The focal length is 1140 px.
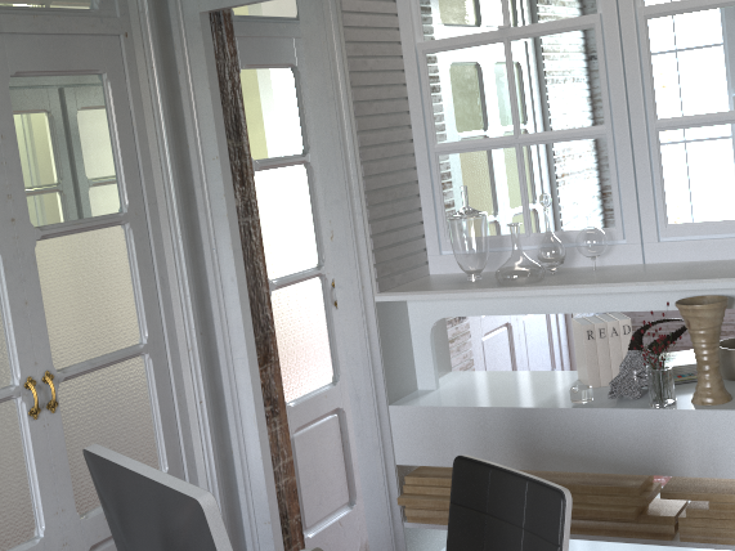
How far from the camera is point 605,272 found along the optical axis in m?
3.28

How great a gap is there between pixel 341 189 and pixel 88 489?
1152 mm

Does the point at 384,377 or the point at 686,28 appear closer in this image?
the point at 686,28

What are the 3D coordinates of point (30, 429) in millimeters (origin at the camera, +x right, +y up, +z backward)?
(-926, -422, -3218)

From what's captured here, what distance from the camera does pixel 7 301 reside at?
3.17 m

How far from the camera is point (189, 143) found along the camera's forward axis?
372 centimetres

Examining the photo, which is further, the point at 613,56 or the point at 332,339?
the point at 332,339

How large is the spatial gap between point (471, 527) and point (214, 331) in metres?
1.47

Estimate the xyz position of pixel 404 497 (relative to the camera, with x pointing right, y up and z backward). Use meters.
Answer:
(0.12, -0.68, -3.50)

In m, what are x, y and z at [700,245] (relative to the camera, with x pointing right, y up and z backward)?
(0.97, 0.09, -3.25)

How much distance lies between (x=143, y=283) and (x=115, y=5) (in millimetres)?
865

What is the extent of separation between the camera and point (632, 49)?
3254mm

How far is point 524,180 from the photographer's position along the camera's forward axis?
3.52 m

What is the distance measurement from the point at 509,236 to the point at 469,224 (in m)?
0.23

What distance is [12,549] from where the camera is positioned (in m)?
3.17

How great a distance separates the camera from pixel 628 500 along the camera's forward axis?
124 inches

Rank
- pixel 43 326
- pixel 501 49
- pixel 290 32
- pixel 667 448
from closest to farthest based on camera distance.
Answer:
pixel 667 448, pixel 43 326, pixel 501 49, pixel 290 32

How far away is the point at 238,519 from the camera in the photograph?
389 centimetres

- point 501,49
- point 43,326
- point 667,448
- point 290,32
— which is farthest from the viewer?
point 290,32

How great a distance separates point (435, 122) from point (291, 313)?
3.36 ft

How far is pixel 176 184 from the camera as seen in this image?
3.65 meters

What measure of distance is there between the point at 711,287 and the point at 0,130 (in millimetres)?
1958

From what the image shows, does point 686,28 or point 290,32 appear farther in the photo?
point 290,32
